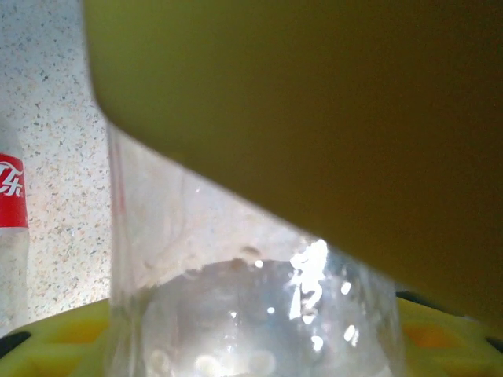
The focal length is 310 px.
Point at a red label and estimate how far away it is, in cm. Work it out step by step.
Position in the image: (12, 200)
Opposite edges: (13, 157), (13, 226)
Span in the image = 226 − 157 = 69 px
Physical span ≈ 4.4 cm
Distance from the camera = focal length × physical span / span in the image = 310 × 4.4 / 69 = 19.8 cm
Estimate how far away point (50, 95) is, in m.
0.256
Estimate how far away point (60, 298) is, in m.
0.232
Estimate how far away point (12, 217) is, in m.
0.181
